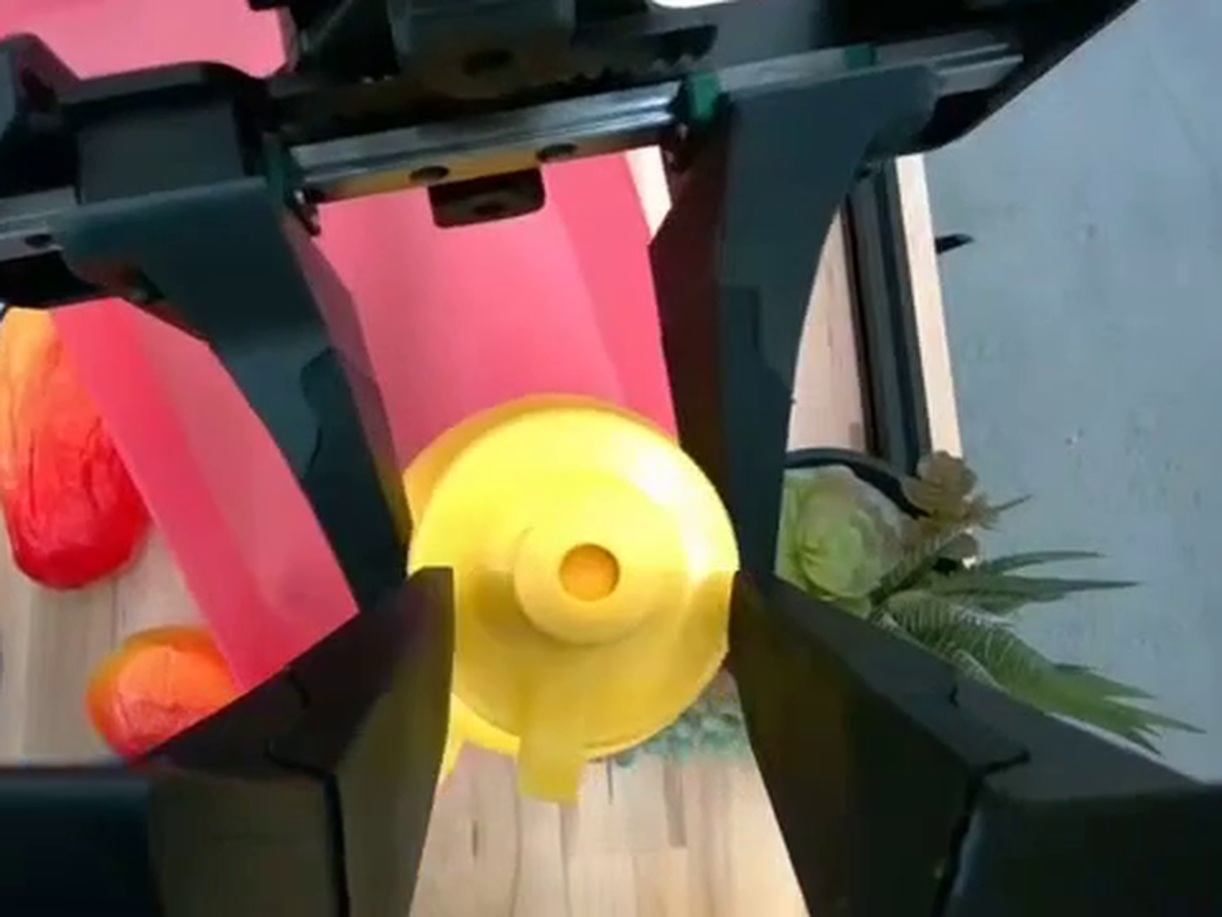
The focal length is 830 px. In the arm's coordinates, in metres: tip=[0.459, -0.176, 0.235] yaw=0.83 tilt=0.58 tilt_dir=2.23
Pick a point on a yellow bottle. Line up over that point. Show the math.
Yellow bottle: at (568, 510)
Where the gripper would land: (596, 603)
Gap right in the picture ≈ -0.004 m
Gap up in the picture ≈ 0.011 m
Picture right, in the arm's axes = (cos(yaw), sin(yaw)) = (cos(0.83), sin(0.83)) = (0.675, 0.738)
Picture up, in the arm's axes = (-sin(yaw), cos(yaw)) = (-0.738, 0.675)
Move = gap right × picture right + gap up × picture up = -0.004 × (0.675, 0.738) + 0.011 × (-0.738, 0.675) = (-0.011, 0.004) m
Target = tip + move = (0.459, -0.176) + (-0.011, 0.004) = (0.448, -0.172) m
Length of the move = √((-0.011)² + 0.004²) = 0.012 m
Lined up before moving (within 0.02 m)? 0.012 < 0.02, so yes
